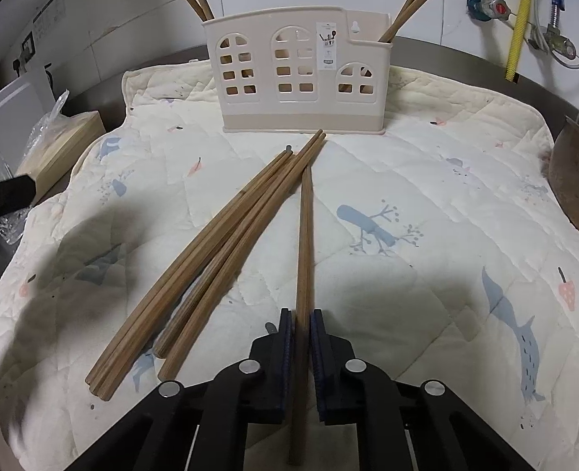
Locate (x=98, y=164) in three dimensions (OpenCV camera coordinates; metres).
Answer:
(-0.282, -0.109, 0.295)

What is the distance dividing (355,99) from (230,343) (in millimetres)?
248

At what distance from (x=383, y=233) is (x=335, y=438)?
123mm

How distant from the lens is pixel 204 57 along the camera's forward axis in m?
0.322

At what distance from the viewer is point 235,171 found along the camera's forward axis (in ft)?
0.747

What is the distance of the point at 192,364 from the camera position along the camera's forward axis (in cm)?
11.1

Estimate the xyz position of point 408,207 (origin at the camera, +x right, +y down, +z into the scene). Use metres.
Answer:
(0.087, -0.021, 0.176)

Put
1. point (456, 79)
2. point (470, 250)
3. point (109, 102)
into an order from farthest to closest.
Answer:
point (109, 102)
point (456, 79)
point (470, 250)

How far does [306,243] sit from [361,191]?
0.070 meters

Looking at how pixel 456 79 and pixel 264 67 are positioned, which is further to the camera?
pixel 456 79

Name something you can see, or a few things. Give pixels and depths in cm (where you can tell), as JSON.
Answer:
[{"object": "quilted cloth", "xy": [445, 227], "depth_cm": 16.0}, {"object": "yellow hose", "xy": [518, 22]}, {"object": "beige house-shaped utensil holder", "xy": [298, 80], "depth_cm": 22.9}, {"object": "single chopstick", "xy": [305, 236], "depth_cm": 16.0}]

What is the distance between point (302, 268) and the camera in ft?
0.471

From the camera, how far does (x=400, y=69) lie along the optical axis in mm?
283

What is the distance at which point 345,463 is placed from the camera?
0.243ft

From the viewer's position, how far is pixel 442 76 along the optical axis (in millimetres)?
274

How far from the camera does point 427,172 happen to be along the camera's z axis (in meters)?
0.208

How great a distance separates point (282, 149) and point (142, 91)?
0.334m
